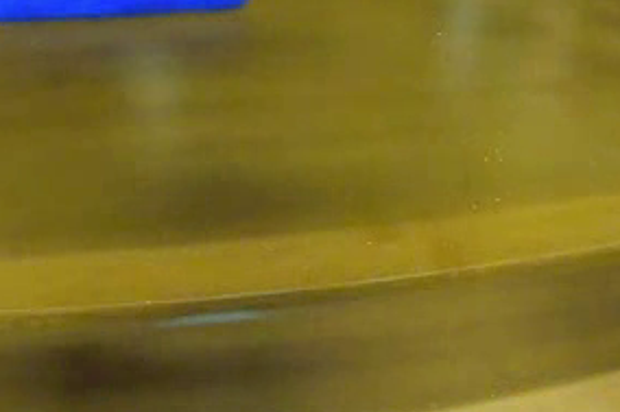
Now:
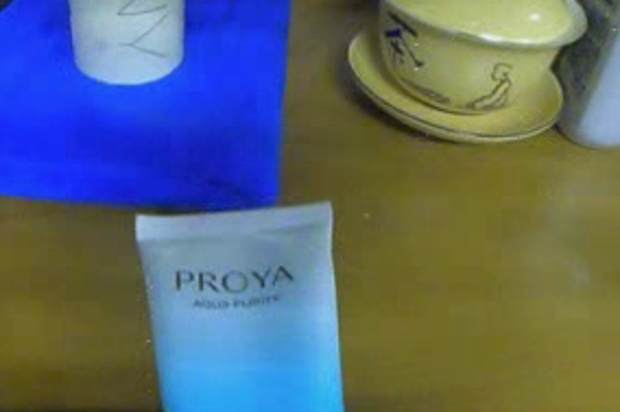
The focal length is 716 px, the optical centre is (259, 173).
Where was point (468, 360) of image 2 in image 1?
[386, 69]
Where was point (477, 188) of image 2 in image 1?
[390, 1]
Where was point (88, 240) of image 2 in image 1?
[128, 43]
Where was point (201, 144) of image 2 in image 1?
out of view
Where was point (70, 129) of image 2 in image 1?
out of view
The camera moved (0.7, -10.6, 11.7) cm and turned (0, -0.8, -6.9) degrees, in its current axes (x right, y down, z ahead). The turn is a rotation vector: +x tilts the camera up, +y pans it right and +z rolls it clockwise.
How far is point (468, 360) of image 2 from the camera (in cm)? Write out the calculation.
In image 1: (386, 69)
Lens distortion: too large to triangulate
Depth by eye: about 19.1 cm
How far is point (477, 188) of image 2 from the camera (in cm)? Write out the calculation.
In image 1: (390, 1)
Lens distortion: too large to triangulate
Depth by eye: about 24.9 cm
